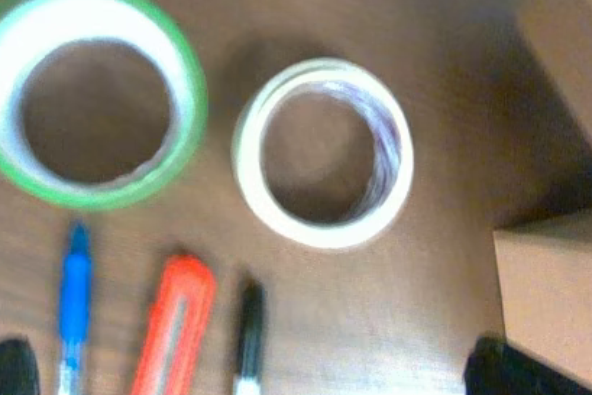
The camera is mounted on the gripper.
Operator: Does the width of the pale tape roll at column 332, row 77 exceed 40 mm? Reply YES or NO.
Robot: YES
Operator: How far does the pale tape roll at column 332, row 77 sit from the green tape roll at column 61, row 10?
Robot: roughly 0.134 m
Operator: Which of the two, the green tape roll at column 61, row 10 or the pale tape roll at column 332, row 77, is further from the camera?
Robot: It's the pale tape roll.
